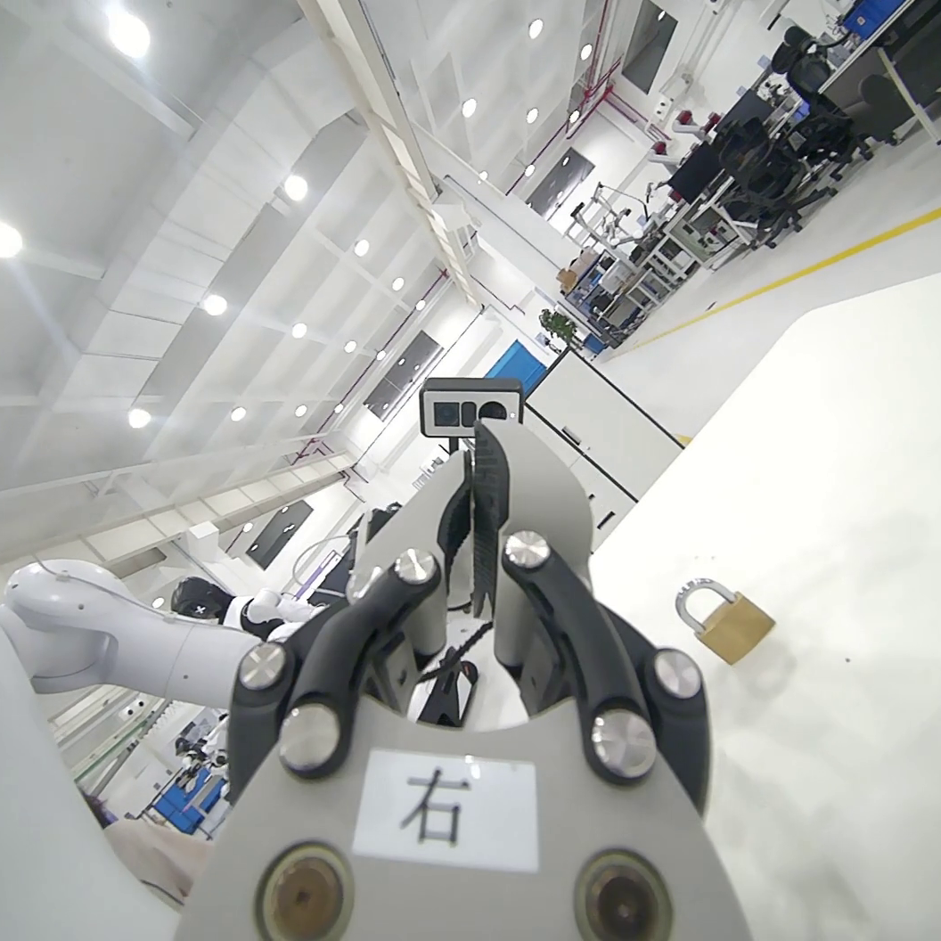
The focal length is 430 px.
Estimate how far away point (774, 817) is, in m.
0.195
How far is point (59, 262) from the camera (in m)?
3.026
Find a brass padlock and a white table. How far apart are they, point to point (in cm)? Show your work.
Brass padlock: pixel (732, 623), depth ~ 28.6 cm
White table: pixel (858, 430), depth ~ 32.8 cm
Difference in the image plane ~ 19.0 cm
Depth difference = 32.8 - 28.6 = 4.2 cm
Total distance = sqrt(difference in the image plane**2 + depth difference**2) = sqrt(19.0**2 + 4.2**2) = 19.5 cm
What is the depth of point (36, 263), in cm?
293.0
